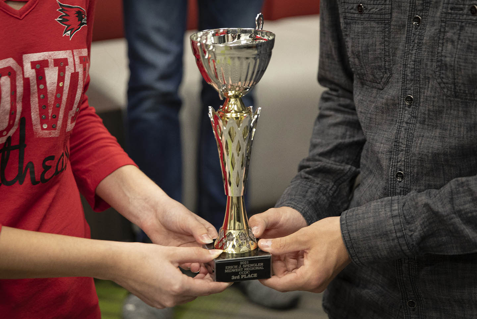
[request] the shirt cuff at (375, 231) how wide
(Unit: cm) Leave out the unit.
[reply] 7.5
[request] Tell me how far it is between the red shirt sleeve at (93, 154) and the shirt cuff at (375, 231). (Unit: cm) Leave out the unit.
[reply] 40.6
